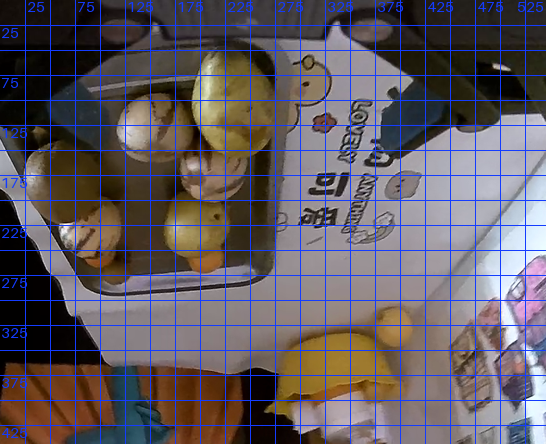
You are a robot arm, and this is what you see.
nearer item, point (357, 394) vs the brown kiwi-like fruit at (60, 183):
brown kiwi-like fruit at (60, 183)
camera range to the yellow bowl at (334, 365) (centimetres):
56.9
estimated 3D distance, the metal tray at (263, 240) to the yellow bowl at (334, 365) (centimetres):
26.3
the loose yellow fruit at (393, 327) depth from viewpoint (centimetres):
56.1
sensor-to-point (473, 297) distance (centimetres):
45.1
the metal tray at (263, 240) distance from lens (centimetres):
40.7
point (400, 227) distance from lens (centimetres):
42.8
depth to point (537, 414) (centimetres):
32.1
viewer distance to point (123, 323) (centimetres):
54.5
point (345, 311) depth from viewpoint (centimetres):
57.7
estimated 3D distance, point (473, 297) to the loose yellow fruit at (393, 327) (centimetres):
14.1
